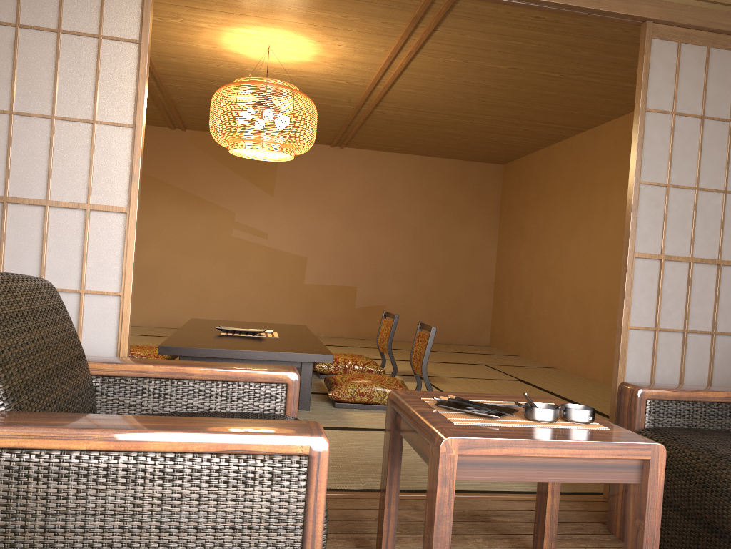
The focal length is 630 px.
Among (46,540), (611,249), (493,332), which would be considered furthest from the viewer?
(493,332)

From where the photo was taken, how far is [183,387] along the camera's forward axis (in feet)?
6.10

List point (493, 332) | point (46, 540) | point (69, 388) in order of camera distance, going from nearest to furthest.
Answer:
1. point (46, 540)
2. point (69, 388)
3. point (493, 332)

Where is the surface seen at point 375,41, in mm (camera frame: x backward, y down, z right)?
(-4493, -1744, 68)

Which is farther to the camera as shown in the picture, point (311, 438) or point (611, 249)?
point (611, 249)

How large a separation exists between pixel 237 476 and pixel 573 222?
611 cm

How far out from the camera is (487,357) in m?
7.34

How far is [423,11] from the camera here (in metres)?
3.90

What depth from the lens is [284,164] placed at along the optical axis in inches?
322

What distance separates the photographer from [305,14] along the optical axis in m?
4.13

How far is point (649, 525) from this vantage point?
1446 millimetres

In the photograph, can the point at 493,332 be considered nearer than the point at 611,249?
No

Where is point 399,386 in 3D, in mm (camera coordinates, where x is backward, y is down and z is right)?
(-4070, 637, 218)

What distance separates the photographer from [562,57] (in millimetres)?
4540

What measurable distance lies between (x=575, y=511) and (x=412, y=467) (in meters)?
0.72

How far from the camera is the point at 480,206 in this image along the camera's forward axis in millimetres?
8650

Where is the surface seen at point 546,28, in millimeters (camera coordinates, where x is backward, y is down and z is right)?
(-4055, -1657, 1159)

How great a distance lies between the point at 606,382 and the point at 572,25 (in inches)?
129

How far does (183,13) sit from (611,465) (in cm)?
401

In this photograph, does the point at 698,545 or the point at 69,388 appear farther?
the point at 698,545

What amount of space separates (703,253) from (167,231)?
20.4 ft

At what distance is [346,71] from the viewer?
17.1 ft

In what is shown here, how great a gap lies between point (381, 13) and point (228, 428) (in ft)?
11.5
